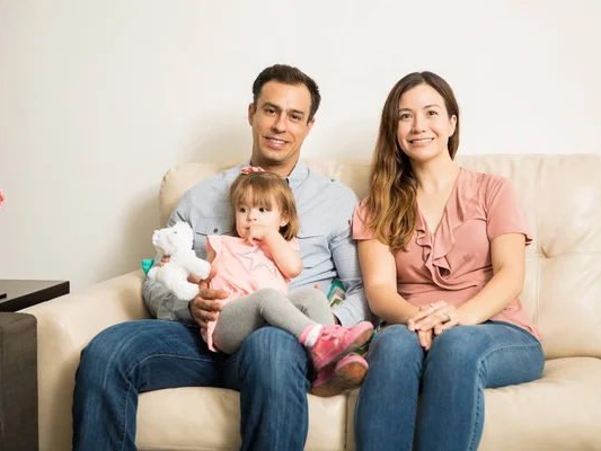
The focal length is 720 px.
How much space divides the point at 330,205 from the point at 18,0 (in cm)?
157

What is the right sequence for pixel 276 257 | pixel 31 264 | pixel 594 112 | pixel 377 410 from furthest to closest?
1. pixel 31 264
2. pixel 594 112
3. pixel 276 257
4. pixel 377 410

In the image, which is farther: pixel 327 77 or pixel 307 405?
pixel 327 77

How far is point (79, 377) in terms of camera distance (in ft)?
5.36

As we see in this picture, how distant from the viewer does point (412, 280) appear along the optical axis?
1.95m

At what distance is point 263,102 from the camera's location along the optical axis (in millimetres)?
2178

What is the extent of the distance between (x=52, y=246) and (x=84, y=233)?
15 centimetres

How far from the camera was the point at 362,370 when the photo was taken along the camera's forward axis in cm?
156

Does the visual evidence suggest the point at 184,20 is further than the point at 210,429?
Yes

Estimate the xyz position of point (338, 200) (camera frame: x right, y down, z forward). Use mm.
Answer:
(113, -75, 2123)

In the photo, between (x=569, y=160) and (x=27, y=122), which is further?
(x=27, y=122)

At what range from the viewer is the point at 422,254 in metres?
1.92

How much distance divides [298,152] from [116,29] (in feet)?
3.12

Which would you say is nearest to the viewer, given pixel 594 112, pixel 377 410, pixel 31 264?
pixel 377 410

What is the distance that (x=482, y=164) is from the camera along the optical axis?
7.15 ft

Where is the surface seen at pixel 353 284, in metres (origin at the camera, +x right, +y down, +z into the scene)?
(0.15, 0.17, 2.05)

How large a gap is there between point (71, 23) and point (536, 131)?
1.74 metres

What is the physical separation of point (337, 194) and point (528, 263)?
0.58 meters

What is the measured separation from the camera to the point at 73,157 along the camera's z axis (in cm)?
276

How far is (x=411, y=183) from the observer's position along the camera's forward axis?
2034mm

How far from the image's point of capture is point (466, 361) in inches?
59.5

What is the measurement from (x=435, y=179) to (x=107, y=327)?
0.98 meters

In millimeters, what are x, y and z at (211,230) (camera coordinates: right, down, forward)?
(-264, 15, 2126)
